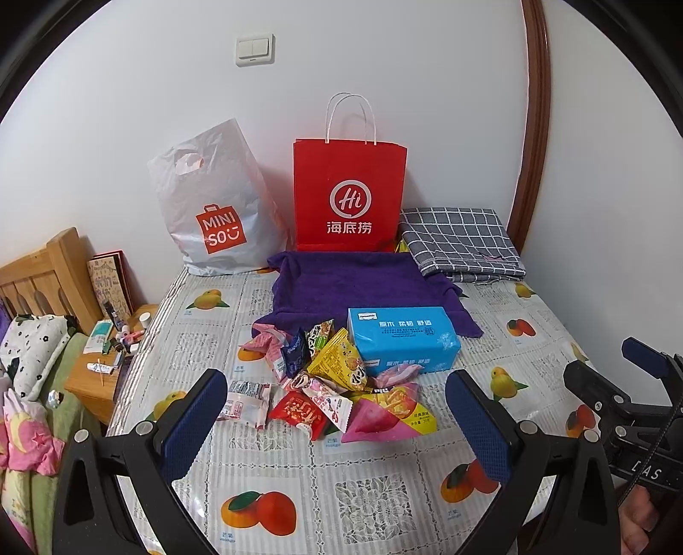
- depth to the spot at pixel (395, 145): 471 mm
- the spot at pixel (370, 214) compared to the spot at pixel (363, 480), nearer: the spot at pixel (363, 480)
- the spot at pixel (431, 360) → the spot at pixel (370, 214) length: 330 mm
- deeper of the spot at pixel (316, 408) and the spot at pixel (378, 480): the spot at pixel (316, 408)
- closer to camera (the spot at pixel (431, 360) vs the spot at pixel (223, 226)): the spot at pixel (431, 360)
- Distance (the spot at pixel (378, 480), the spot at pixel (316, 408)): 114 mm
